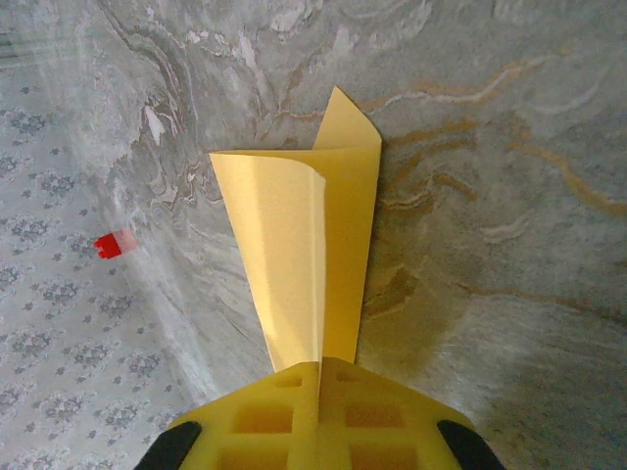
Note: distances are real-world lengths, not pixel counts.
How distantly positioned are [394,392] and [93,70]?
26.7cm

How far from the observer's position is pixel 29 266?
0.610 metres

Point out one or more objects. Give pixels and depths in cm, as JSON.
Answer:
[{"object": "paper", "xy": [304, 255], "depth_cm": 10.7}]

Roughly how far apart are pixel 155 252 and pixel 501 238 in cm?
30.4

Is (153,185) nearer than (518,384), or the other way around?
(518,384)

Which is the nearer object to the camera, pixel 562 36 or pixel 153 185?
pixel 562 36

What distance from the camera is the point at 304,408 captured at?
0.068 metres

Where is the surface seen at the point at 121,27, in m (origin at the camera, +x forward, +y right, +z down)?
(0.166, -0.085, -0.091)

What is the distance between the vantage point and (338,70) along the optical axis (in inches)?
3.00

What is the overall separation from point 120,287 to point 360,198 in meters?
0.689

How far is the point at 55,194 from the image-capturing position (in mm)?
641

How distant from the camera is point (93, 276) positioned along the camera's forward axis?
65.0 cm

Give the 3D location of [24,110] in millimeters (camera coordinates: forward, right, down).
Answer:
(638, -490, -211)

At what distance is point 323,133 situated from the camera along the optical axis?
0.087 metres

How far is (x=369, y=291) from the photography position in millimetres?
97

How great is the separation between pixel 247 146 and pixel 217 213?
5.4 centimetres

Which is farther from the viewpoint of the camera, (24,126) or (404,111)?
(24,126)

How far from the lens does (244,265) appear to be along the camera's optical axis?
154 millimetres
